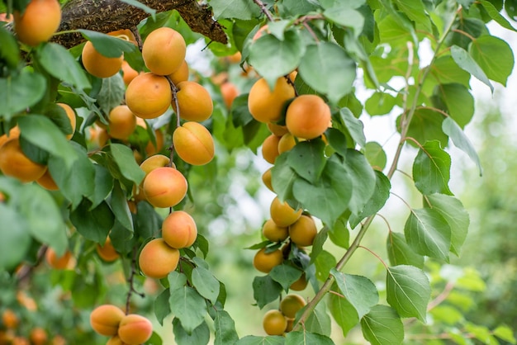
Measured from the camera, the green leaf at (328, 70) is 68.0 cm away.
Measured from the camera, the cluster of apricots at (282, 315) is 98.8 cm away.
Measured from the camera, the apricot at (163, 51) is 81.5 cm away.
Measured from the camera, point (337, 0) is 76.0 cm away.
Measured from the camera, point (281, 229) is 97.4 cm away.
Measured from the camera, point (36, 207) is 61.3 cm away.
